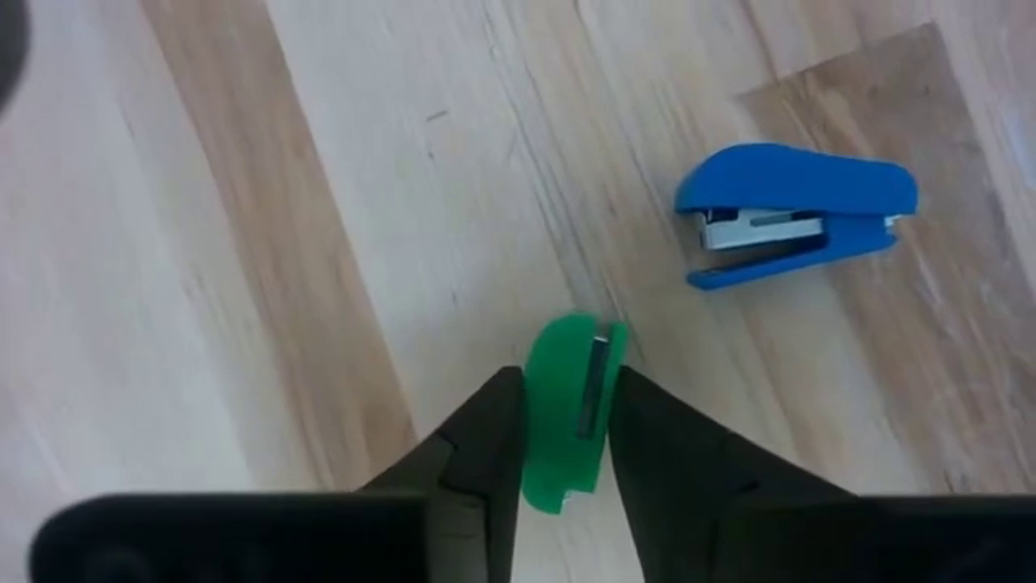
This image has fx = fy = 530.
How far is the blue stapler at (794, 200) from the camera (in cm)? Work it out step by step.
Real size ≈ 2.2 cm
Opposite edges: (782, 146), (810, 265)
Size in the image = √((810 - 782)² + (265 - 146)²) = 122 px
Depth = focal length · real size / size in the image = 530 · 2.2 / 122 = 9.6 cm
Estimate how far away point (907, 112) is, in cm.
10.5
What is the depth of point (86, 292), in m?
0.13
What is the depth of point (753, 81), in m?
0.11
